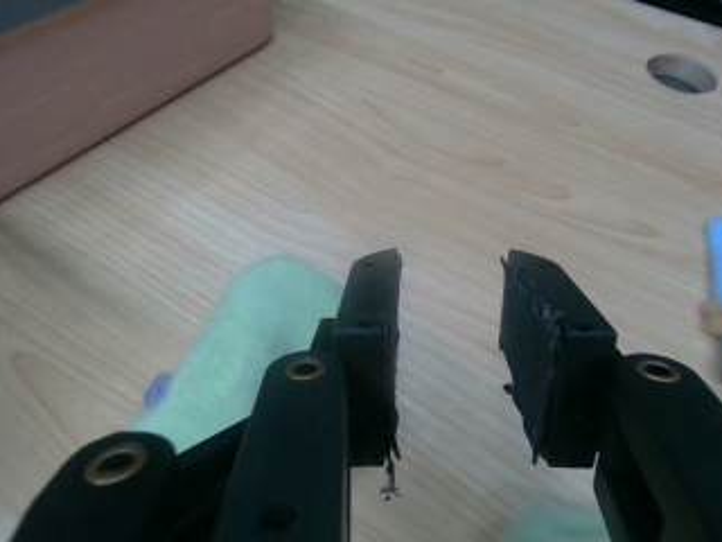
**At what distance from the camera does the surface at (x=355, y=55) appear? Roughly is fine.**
34 cm.

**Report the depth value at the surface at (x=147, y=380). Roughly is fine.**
21 cm.

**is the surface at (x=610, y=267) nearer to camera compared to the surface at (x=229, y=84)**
Yes.

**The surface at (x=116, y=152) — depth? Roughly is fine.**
29 cm.

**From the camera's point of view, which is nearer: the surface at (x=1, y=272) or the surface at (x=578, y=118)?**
The surface at (x=1, y=272).

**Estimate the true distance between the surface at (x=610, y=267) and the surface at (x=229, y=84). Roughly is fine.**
26 cm.

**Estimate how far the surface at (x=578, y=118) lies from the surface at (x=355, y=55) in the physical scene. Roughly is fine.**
16 cm.

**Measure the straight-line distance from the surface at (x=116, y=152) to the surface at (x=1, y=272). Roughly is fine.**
9 cm.

